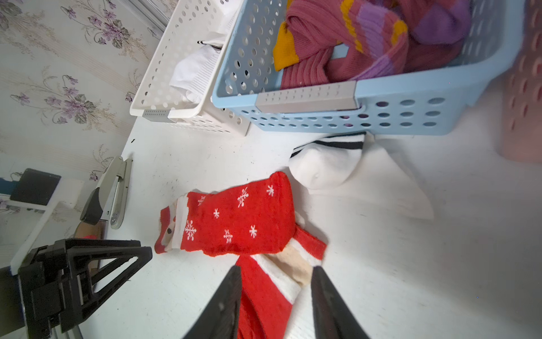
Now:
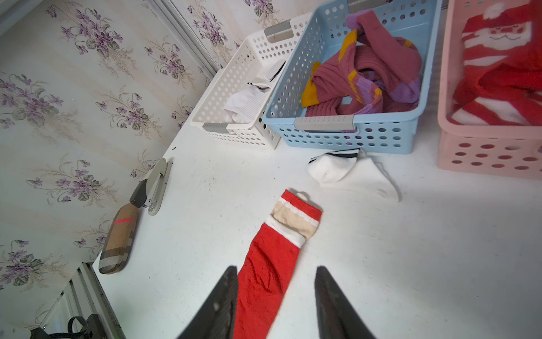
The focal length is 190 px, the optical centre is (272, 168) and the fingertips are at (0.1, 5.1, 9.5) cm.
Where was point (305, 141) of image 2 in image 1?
[282, 124]
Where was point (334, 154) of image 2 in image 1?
[326, 144]
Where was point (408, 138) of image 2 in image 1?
[451, 113]
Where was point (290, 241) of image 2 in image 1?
[280, 290]
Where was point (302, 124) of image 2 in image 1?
[269, 104]
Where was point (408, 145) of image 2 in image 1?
[449, 122]
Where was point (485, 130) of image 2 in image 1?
out of view
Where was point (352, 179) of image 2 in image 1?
[357, 183]
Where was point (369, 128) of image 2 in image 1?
[384, 101]
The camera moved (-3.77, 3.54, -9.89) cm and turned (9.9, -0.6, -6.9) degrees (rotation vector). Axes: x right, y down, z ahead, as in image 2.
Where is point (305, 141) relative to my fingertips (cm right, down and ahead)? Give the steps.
Same point in image 1: (282, 124)
Lens distortion: small
With the camera's turn undone = (282, 124) rotated by (-9.9, 0.6, 6.9) degrees = (287, 159)
Shift in x = 287 − 305 = -18 px
Pixels from centre = 287 − 272 = 15 px
Depth = (focal length × move right − pixels from centre × move ahead) ÷ shift = (190 × (-3.77) − 15 × (-9.89)) ÷ (-18) = (-716.3 − (-148.35)) ÷ (-18) = -567.95 ÷ (-18) = 31.6 cm
Right of the camera ≈ 5.4 cm
Down from the camera ≈ -4.2 cm
Offset = (right, down, depth) − fingertips = (5.4, -4.2, 31.6) − (0.1, 5.1, 9.5) = (5.3, -9.3, 22.1) cm
Between the fingers? no
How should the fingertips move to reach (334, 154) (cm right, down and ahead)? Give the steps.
Same point in image 1: (326, 144)
Lens distortion: small
With the camera's turn undone = (326, 144) rotated by (-9.9, 0.6, 6.9) degrees = (328, 184)
Shift in y = 184 − 154 = 30 px
Pixels from centre = 184 − 168 = 16 px
Depth = (focal length × move down − pixels from centre × move ahead) ÷ shift = (190 × 3.54 − 16 × (-9.89)) ÷ 30 = (672.6 − (-158.24)) ÷ 30 = 830.84 ÷ 30 = 27.7 cm
Right of the camera ≈ 9.0 cm
Down from the camera ≈ -1.8 cm
Offset = (right, down, depth) − fingertips = (9.0, -1.8, 27.7) − (0.1, 5.1, 9.5) = (8.9, -6.9, 18.2) cm
Between the fingers? no
